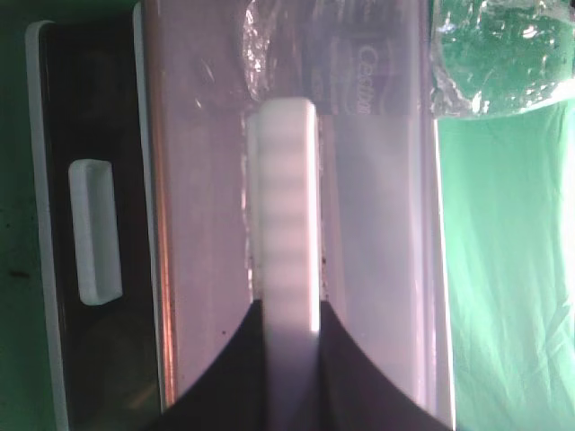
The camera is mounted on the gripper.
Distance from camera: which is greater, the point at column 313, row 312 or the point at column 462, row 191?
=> Looks like the point at column 462, row 191.
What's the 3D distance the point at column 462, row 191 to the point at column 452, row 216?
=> It comes to 3.0 centimetres.
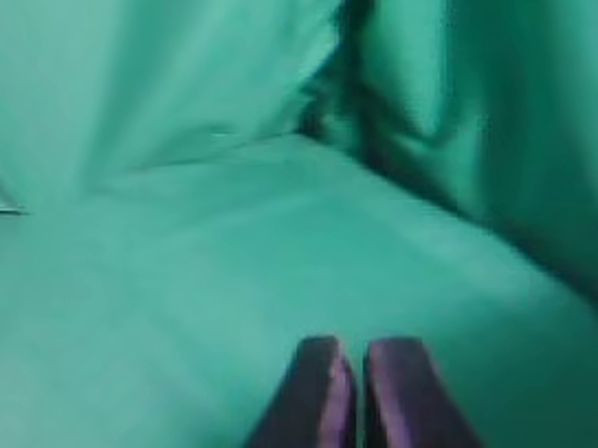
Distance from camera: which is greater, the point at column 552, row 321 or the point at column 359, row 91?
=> Looks like the point at column 359, row 91.
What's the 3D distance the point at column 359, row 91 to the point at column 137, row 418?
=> It comes to 43.9 centimetres.
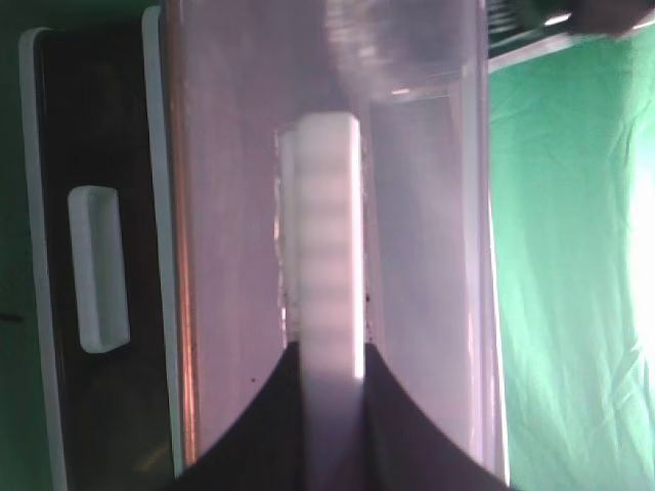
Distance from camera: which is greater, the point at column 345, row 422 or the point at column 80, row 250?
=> Looks like the point at column 80, row 250.
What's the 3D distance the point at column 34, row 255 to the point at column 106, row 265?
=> It comes to 4.9 centimetres.
